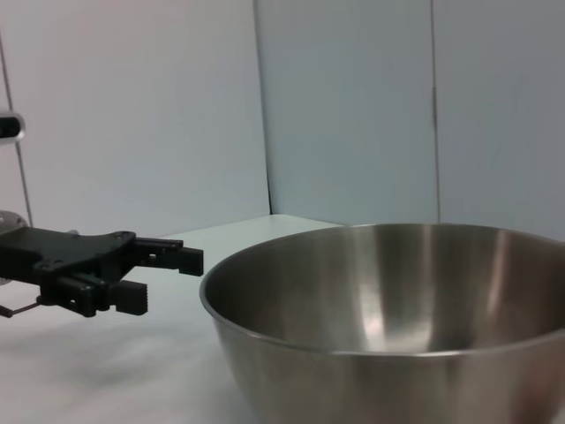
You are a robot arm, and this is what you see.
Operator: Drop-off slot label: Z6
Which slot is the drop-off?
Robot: The drop-off slot is Z6.
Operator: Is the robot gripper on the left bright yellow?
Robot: No, it's black.
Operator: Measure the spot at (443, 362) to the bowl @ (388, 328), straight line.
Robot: 0.194 metres
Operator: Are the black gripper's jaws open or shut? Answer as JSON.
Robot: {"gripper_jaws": "open"}
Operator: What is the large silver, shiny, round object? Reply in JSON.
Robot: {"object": "bowl"}
